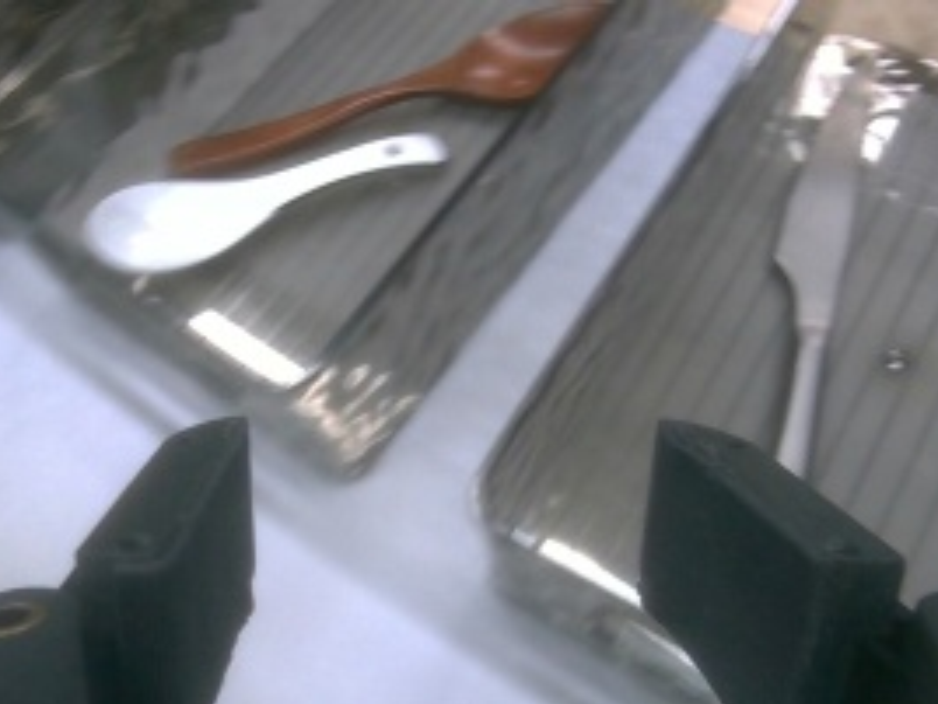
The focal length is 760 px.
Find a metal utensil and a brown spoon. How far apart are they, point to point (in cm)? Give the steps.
Metal utensil: at (827, 187), depth ~ 26.6 cm
Brown spoon: at (502, 68), depth ~ 28.7 cm
Offset in the image plane ~ 12.2 cm
Depth offset = 28.7 - 26.6 = 2.1 cm
Straight-line distance = sqrt(offset in the image plane**2 + depth offset**2) = sqrt(12.2**2 + 2.1**2) = 12.4 cm
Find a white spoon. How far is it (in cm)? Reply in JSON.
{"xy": [162, 225], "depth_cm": 28.0}
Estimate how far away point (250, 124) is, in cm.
31.8
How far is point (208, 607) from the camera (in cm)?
8.1
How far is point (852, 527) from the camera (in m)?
0.07
